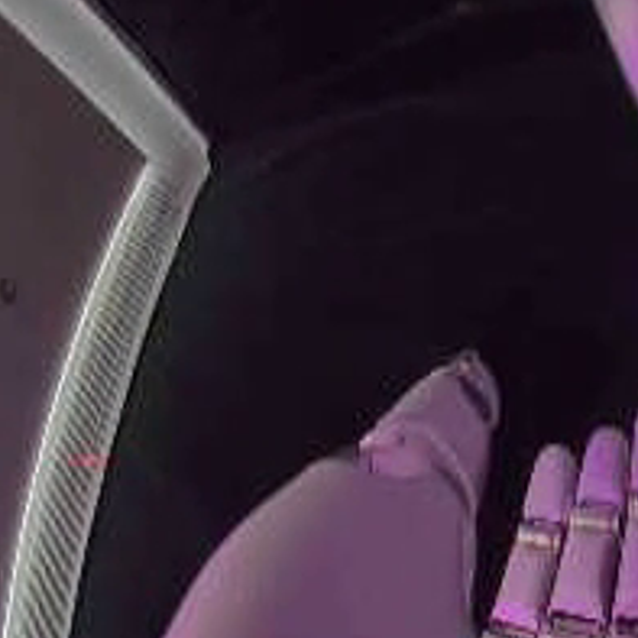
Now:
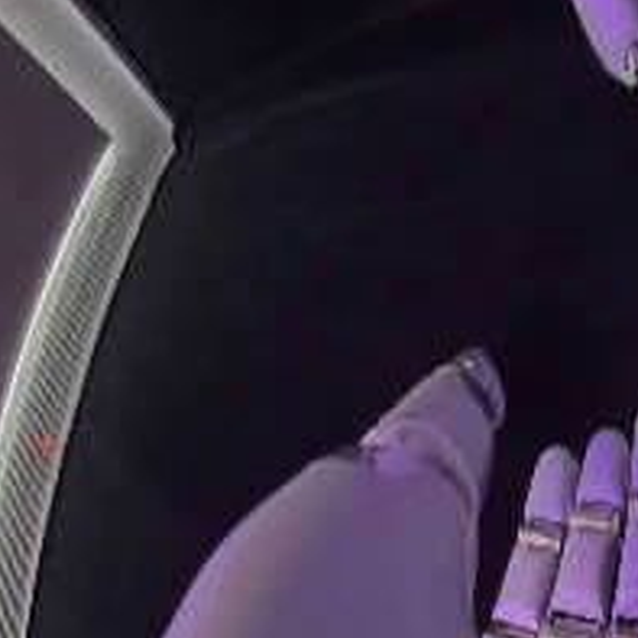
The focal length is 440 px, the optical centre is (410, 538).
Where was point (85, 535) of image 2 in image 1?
[128, 548]
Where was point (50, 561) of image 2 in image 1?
[92, 573]
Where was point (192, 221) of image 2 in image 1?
[230, 240]
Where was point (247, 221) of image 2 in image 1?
[286, 241]
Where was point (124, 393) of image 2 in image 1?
[166, 409]
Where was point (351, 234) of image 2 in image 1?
[391, 254]
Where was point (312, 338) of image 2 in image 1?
[356, 357]
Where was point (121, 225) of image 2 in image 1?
[158, 243]
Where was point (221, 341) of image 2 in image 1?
[264, 359]
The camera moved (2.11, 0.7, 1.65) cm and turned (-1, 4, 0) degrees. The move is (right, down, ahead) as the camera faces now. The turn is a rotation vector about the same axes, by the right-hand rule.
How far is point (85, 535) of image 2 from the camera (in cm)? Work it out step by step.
Match in image 1: (128, 548)
Lens distortion: too large to triangulate
Estimated depth ≈ 94.2 cm
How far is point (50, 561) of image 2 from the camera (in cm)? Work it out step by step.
Match in image 1: (92, 573)
Lens distortion: too large to triangulate
Estimated depth ≈ 101.9 cm
